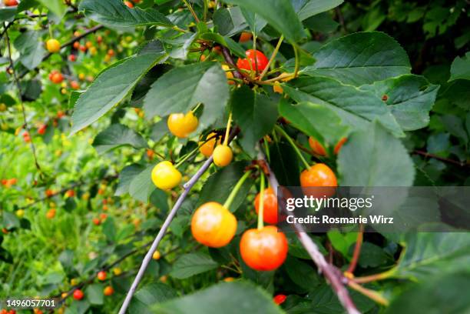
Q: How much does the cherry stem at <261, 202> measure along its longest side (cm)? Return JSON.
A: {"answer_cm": 2.4}
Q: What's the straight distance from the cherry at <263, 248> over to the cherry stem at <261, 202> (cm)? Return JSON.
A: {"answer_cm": 2.1}
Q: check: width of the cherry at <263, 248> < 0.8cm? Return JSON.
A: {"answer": false}
